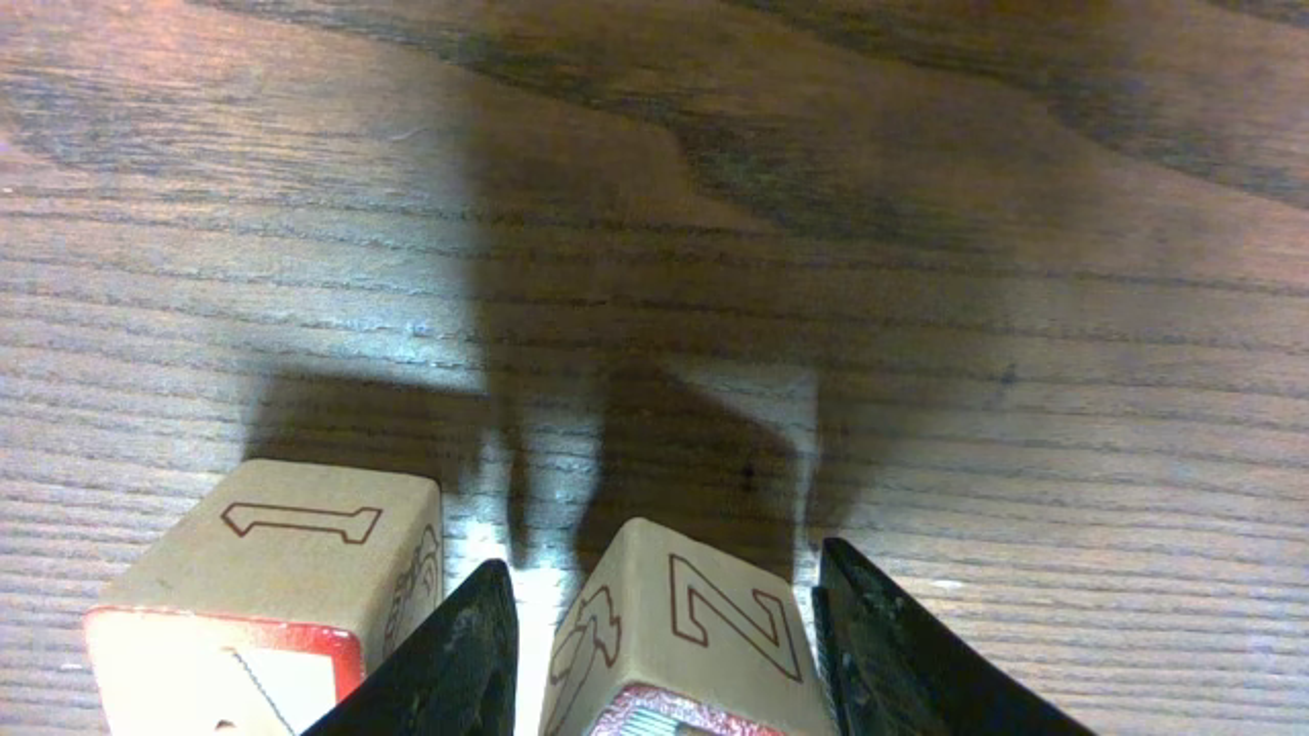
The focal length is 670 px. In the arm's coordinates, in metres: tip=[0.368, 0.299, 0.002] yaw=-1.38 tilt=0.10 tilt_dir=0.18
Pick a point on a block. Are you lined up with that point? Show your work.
Block: at (242, 626)
Spot straight below the gripper: (646, 569)
Offset right in the image ≈ -0.043 m
Offset up in the image ≈ 0.014 m, ignoring height (the point only appears below the landing spot because of the viewpoint)
Image right, in the arm's axes = (cos(yaw), sin(yaw)) = (cos(-1.38), sin(-1.38)) = (0.190, -0.982)
Image up, in the arm's axes = (-sin(yaw), cos(yaw)) = (0.982, 0.190)
Move = offset right × image right + offset up × image up = -0.043 × (0.190, -0.982) + 0.014 × (0.982, 0.190) = (0.006, 0.045) m
New position = tip + move = (0.368, 0.299) + (0.006, 0.045) = (0.374, 0.344) m
Distance to move = √(0.006² + 0.045²) = 0.045 m
Lined up (within 0.02 m)? 0.045 ≥ 0.02, so no
